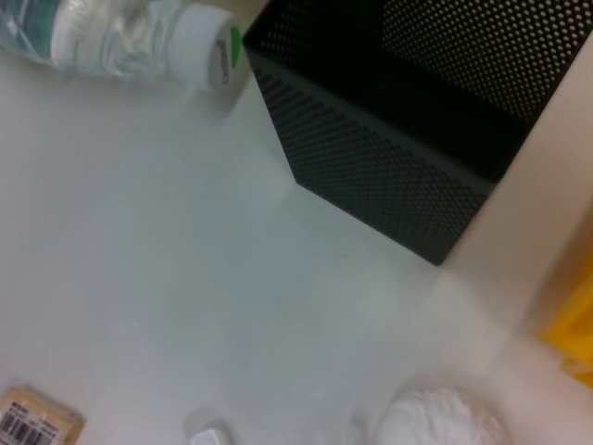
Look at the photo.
Is the pen holder at pixel (408,121) more than 100 millimetres from where the picture was taken? True or false?

true

What's the front-to-back distance from the surface at (352,115) to the surface at (429,60), relative to the camera in mm?

92 millimetres

Tell me how far into the scene the surface at (235,90) sits, measured from the camera. Answer in mm.

258 millimetres

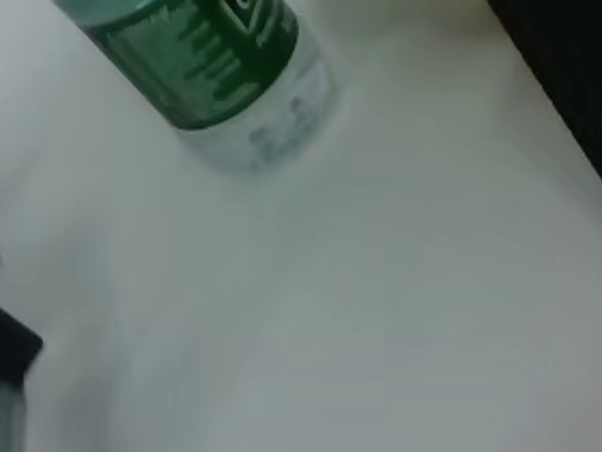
Is the surface at (136,123) more than 800 millimetres from where the picture was taken? True or false?

false

What's the front-to-back distance from the surface at (213,345) to the surface at (24,57), relative to the camera in mm?

194 millimetres

Tell me how far into the scene the surface at (271,100) sits, measured from the camera. Answer in mm.

439 millimetres

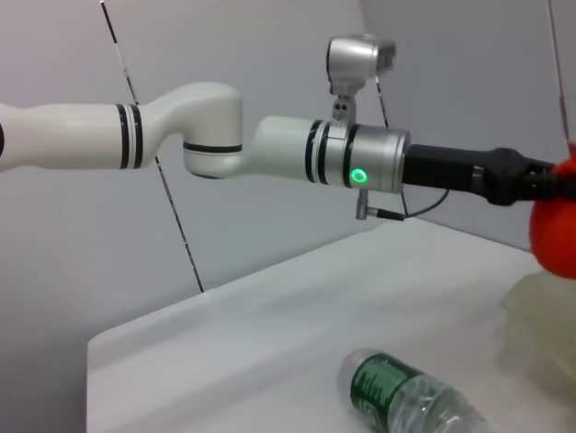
Is the plate at pixel (545,319) more than 300 millimetres from where the picture was taken? True or false?

true

Tell me how far into the scene the orange at pixel (559,228) sits, measured from the camera. Answer in mm.

435 millimetres

